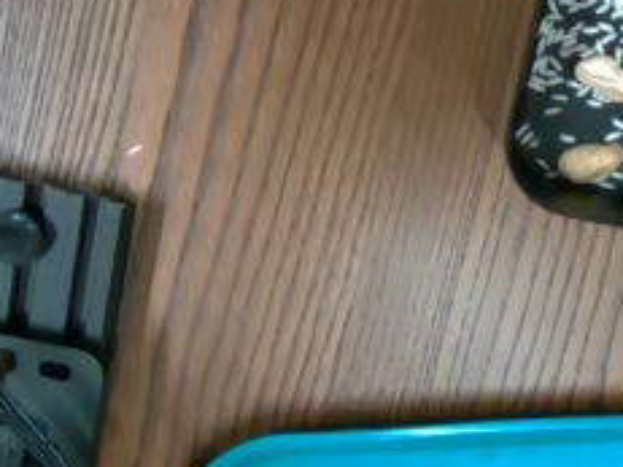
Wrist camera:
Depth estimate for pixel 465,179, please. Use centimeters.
It's roughly 33.1cm from the lens.
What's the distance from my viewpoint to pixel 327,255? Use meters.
Its depth is about 0.340m.
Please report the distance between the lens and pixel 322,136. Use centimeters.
Depth: 33.3cm.
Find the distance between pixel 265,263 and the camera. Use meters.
Maybe 0.342m.
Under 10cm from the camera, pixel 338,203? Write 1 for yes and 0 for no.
0
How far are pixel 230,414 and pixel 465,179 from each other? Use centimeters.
They're about 13.0cm apart.
